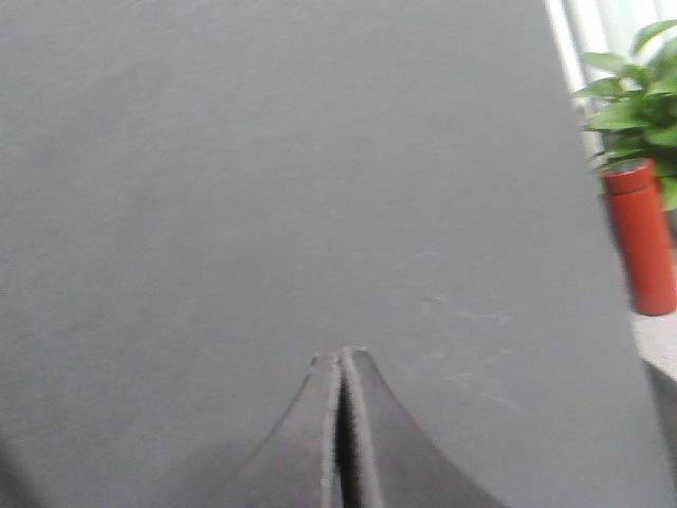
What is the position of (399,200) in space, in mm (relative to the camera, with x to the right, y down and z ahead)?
(34, -22, 271)

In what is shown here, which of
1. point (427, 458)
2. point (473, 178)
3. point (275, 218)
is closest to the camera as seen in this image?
point (427, 458)

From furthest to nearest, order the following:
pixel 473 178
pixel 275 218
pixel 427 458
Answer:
pixel 473 178, pixel 275 218, pixel 427 458

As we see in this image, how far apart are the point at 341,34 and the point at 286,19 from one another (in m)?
0.03

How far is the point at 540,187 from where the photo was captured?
0.33 m

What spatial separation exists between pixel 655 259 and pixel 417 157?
2.088 ft

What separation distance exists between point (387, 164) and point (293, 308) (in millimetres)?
88

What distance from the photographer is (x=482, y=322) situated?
1.000 feet

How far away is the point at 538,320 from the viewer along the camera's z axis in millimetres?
331

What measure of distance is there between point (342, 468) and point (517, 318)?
0.822 ft

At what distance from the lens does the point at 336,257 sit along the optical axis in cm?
25.2

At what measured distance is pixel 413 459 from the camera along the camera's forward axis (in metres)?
0.07

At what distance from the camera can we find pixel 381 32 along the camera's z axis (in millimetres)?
263

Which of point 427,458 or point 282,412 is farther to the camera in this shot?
point 282,412

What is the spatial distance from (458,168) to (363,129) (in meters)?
0.07

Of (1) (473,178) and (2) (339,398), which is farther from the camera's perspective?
(1) (473,178)

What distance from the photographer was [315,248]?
24.5 centimetres

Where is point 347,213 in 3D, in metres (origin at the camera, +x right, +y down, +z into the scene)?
(0.006, -0.014, 0.255)

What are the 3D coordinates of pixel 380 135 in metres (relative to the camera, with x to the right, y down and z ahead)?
(0.023, -0.054, 0.264)

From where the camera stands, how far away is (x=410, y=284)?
277 millimetres

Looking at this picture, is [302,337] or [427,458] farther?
[302,337]

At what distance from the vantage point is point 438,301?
0.943ft

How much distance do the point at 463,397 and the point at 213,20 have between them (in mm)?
234
